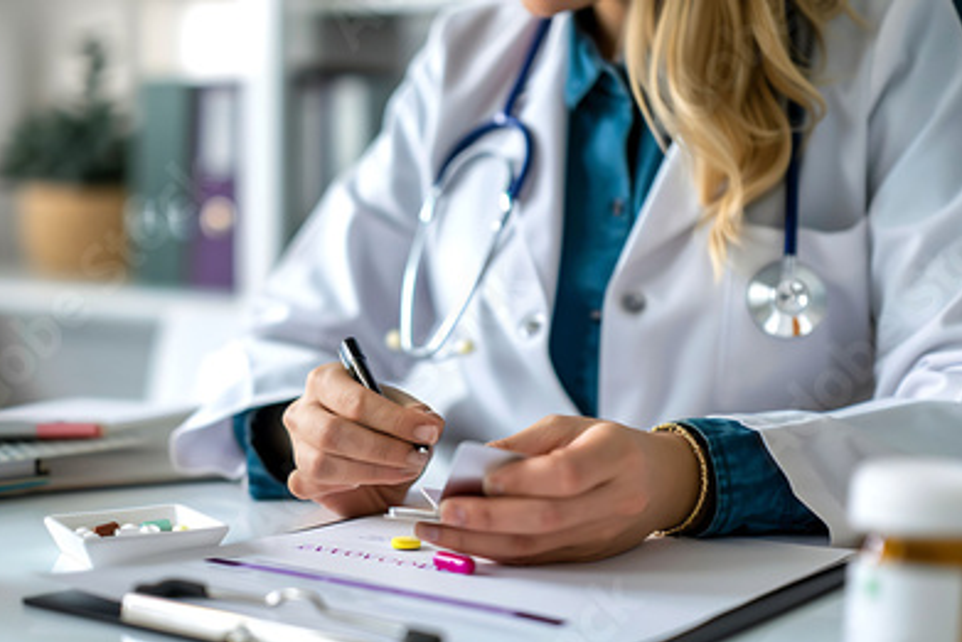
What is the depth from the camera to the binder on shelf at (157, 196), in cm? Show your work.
Opposite edges: (162, 82), (161, 285)
Physical size across the view ≈ 35.8 cm
Size in the image = √((162 − 161)² + (285 − 82)²) = 203 px
Focal length ≈ 1340 px
Depth = focal length × physical size ÷ size in the image = 1340 × 35.8 ÷ 203 = 236.3 cm
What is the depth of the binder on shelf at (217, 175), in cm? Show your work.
Opposite edges: (217, 84), (213, 288)
Physical size across the view ≈ 35.2 cm
Size in the image = √((217 − 213)² + (288 − 84)²) = 204 px
Depth = focal length × physical size ÷ size in the image = 1340 × 35.2 ÷ 204 = 231.2 cm
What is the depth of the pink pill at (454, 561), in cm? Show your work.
Opposite edges: (432, 559), (476, 567)
Physical size across the view ≈ 2.6 cm
Size in the image = √((476 − 432)² + (567 − 559)²) = 45 px
Depth = focal length × physical size ÷ size in the image = 1340 × 2.6 ÷ 45 = 77.4 cm
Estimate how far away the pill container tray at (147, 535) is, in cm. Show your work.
Opposite edges: (53, 541), (228, 526)
Physical size across the view ≈ 10.7 cm
Size in the image = √((228 − 53)² + (541 − 526)²) = 176 px
Depth = focal length × physical size ÷ size in the image = 1340 × 10.7 ÷ 176 = 81.5 cm
